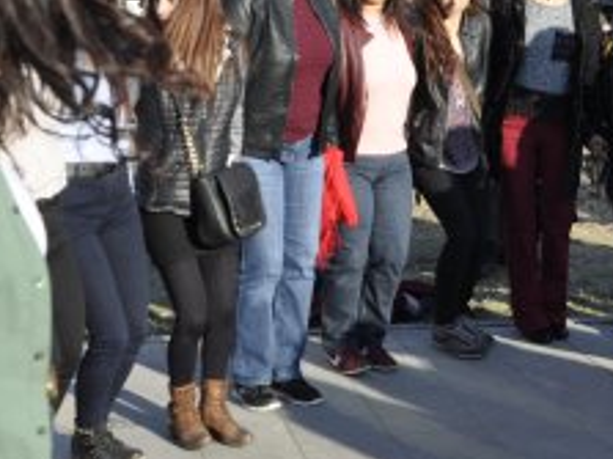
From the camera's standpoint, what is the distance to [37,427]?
7.59 feet

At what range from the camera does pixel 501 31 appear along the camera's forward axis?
6375 millimetres

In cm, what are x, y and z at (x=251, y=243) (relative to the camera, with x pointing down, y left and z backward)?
(5, 20, -538)

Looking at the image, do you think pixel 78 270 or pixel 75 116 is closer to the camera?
pixel 75 116

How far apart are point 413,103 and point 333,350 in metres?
1.10

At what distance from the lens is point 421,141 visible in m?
6.13

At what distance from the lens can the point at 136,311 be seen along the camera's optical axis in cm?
474

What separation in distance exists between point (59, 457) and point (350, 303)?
1.41 meters

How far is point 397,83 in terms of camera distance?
18.9ft

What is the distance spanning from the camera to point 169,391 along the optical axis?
18.2ft

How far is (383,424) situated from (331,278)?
0.78 m

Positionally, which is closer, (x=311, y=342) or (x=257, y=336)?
(x=257, y=336)

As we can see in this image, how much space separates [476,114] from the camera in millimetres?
6186

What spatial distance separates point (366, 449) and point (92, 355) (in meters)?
1.09

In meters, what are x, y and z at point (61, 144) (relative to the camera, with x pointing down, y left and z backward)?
(-0.21, 0.60, -3.65)

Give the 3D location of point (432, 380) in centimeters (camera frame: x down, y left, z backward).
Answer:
(63, -53, -602)

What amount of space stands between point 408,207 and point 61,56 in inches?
149

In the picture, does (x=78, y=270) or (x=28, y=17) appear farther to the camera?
(x=78, y=270)

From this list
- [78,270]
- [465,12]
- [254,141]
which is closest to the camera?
[78,270]

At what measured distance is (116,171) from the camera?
4542 millimetres

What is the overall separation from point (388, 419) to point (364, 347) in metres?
0.70

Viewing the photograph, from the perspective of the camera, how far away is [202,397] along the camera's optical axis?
542 cm

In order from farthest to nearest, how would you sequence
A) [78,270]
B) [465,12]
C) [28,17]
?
[465,12]
[78,270]
[28,17]
